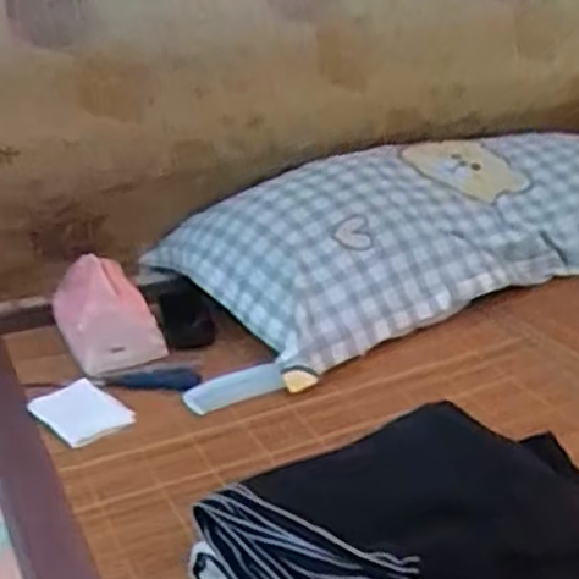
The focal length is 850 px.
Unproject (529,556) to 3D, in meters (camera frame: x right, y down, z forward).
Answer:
(0.149, 0.166, 0.535)

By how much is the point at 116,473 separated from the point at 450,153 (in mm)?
675

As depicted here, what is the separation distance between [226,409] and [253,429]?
38 mm

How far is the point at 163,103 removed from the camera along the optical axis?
985 millimetres

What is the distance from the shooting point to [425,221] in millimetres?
1040

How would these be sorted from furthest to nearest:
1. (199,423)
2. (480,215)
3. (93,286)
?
(480,215) > (93,286) > (199,423)

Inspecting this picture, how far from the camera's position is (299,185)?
106.1 centimetres

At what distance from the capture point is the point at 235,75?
103.2 cm

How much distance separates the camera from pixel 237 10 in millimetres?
1027

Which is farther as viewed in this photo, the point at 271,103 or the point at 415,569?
the point at 271,103

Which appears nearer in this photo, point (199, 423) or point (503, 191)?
point (199, 423)

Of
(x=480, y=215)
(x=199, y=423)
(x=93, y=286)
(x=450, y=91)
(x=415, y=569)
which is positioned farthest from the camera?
(x=450, y=91)

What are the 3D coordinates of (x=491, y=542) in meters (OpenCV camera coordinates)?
(0.126, 0.159, 0.537)

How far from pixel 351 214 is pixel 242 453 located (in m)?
0.348

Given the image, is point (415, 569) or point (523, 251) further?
point (523, 251)

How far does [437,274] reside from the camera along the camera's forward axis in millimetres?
986

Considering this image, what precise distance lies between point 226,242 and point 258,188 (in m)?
0.094

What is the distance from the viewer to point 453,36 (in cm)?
114.6

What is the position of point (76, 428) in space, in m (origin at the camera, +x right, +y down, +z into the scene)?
(-0.199, 0.129, 0.779)

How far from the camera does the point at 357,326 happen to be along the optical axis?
91.1cm

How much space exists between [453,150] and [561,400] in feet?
1.493

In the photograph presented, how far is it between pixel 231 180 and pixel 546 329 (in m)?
0.423

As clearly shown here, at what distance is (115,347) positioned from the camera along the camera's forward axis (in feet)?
2.928
